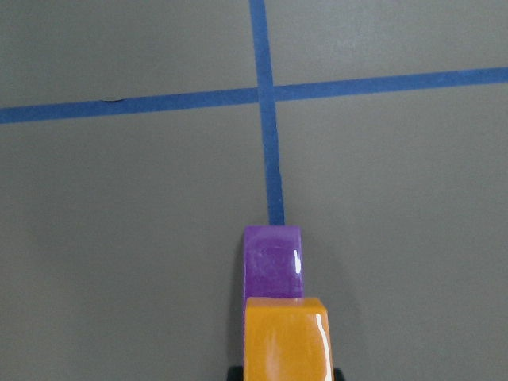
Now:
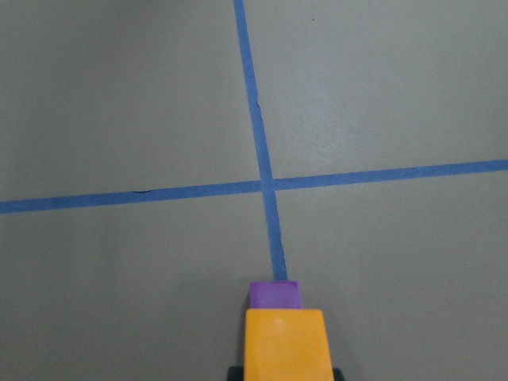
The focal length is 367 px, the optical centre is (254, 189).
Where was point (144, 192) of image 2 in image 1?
[114, 102]
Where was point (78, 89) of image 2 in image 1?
out of view
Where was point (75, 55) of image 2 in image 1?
out of view
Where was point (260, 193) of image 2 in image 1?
[257, 105]
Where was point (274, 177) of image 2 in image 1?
[275, 83]
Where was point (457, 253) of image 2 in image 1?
[489, 186]
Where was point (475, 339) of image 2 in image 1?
[487, 282]
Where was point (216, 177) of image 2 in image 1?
[202, 82]
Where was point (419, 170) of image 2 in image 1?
[464, 75]
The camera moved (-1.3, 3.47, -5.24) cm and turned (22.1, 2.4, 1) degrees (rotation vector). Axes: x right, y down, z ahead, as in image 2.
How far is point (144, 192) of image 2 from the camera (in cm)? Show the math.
In image 1: (114, 102)
Lens distortion: small
Without the rotation = (114, 102) rotated by (-22.1, -2.4, -1) degrees = (98, 248)
Parallax in y = 248 - 192 = 56 px
Pixels from centre = 248 - 189 = 59 px
Depth = (focal length × move down - pixels from centre × move ahead) / parallax = (367 × 3.47 - 59 × (-5.24)) / 56 = (1273.49 - (-309.16)) / 56 = 1582.65 / 56 = 28.3 cm
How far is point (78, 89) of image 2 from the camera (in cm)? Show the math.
In image 1: out of view, so can't triangulate
Depth ≈ 32.7 cm
